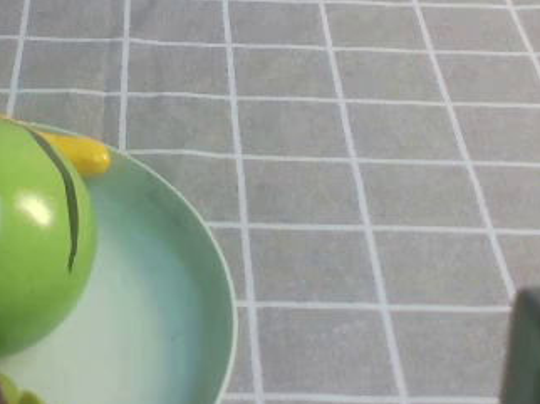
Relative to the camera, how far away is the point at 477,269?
14.69 inches

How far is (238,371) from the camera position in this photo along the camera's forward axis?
0.330m

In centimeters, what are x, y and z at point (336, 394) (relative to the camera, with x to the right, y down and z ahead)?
(2.1, 6.2, 32.8)

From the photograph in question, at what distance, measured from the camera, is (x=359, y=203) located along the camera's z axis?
39.0 centimetres

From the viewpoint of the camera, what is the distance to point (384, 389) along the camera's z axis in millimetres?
332

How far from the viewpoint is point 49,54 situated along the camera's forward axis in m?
0.431

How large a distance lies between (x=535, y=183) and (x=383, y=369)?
11.6 cm

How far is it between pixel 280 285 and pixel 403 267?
46mm

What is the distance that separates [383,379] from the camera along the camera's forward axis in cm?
33.5

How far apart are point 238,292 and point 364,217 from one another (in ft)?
0.205

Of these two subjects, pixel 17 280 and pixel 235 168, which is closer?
pixel 17 280

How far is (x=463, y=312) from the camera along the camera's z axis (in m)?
0.359

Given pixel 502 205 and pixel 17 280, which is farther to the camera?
pixel 502 205

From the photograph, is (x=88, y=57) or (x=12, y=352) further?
(x=88, y=57)

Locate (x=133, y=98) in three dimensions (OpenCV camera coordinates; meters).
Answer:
(-0.057, -0.044, 0.418)

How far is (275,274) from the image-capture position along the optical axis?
360 millimetres

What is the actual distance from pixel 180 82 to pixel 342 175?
0.274 feet

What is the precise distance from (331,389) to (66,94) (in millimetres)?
171

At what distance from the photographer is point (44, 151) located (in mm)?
320

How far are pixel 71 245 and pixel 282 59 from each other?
17.1 centimetres

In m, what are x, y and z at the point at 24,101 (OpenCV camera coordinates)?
(-0.101, -0.041, 0.407)
